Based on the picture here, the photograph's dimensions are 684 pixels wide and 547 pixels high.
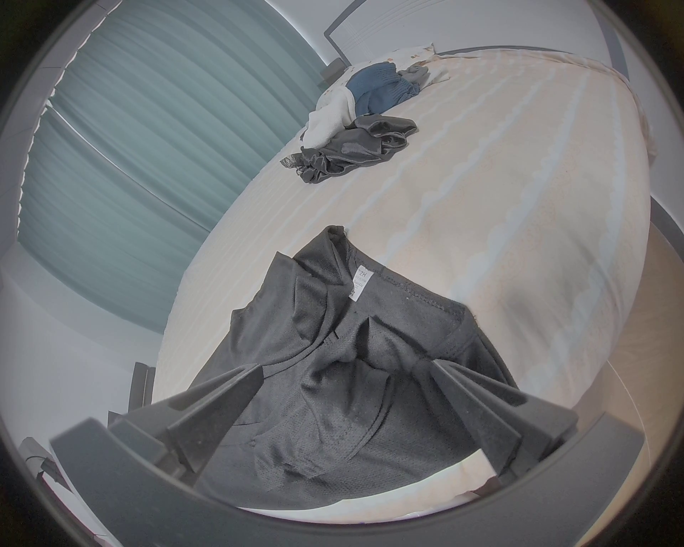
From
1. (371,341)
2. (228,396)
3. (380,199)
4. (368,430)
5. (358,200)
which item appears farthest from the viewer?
(358,200)

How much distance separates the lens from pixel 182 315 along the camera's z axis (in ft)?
1.989

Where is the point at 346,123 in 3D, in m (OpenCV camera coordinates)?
(0.009, -0.309, 0.316)

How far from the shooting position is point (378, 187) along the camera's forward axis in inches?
8.85

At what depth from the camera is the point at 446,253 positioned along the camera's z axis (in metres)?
0.133

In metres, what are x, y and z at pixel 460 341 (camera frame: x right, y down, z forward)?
(0.070, 0.040, 0.094)

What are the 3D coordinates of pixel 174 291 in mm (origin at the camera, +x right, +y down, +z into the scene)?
(-1777, 185, 1535)

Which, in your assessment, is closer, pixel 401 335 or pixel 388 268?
pixel 401 335

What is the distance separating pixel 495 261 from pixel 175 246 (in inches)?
80.63

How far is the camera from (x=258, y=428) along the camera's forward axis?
0.139 metres

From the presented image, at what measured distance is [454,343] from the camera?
97 mm

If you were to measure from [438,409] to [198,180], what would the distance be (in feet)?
5.909

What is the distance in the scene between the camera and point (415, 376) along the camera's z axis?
0.325 feet

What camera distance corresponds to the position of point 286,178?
1.668ft

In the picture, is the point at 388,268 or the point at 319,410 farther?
the point at 388,268

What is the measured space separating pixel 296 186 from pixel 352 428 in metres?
0.454

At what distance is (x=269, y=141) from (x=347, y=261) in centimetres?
157.8

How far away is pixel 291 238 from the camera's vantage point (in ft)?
0.961

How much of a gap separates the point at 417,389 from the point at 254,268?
1.069ft

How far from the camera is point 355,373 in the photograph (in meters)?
0.114

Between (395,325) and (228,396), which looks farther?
(395,325)

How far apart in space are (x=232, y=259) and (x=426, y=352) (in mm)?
491

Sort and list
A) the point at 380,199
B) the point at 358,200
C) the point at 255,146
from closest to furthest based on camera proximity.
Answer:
the point at 380,199 → the point at 358,200 → the point at 255,146
